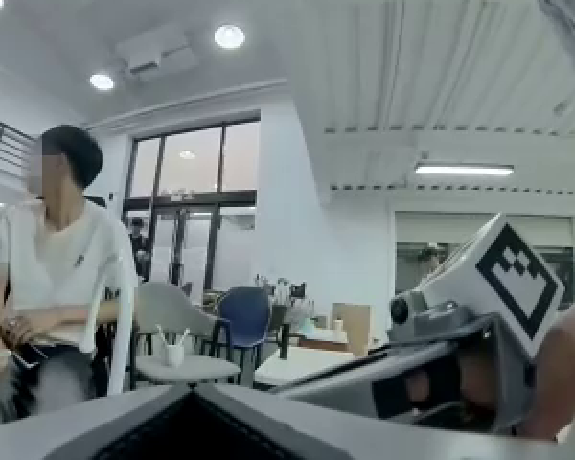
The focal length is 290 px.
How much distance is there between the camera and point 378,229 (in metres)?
4.912

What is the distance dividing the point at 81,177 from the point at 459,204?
5.463 meters

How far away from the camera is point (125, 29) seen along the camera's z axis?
378.5 cm

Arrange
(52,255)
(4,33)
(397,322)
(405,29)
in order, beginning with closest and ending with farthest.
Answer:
(397,322) → (52,255) → (405,29) → (4,33)

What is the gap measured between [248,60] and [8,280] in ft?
17.741

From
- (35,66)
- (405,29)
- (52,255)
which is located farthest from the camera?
(35,66)

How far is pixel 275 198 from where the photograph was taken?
16.841 ft

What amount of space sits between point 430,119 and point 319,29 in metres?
1.670

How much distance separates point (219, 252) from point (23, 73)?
5.441 m

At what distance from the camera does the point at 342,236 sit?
4924 mm

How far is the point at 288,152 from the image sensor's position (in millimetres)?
5247

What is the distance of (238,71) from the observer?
16.830 ft

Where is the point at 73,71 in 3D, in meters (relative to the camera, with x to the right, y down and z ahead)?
(-4.005, -3.336, 4.351)

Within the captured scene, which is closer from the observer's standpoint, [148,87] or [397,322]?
[397,322]

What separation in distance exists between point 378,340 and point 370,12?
427.9 cm

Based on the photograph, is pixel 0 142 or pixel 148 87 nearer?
pixel 0 142

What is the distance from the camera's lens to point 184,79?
5147 mm

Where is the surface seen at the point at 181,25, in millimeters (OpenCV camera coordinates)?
(-1489, -3351, 3952)

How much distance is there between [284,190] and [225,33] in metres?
2.772

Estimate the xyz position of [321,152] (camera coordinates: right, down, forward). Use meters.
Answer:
(0.390, -0.862, 3.306)

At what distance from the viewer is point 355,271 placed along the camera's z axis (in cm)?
480.6

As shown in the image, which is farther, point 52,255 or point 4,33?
point 4,33

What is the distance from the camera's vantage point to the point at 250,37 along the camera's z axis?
4379 millimetres
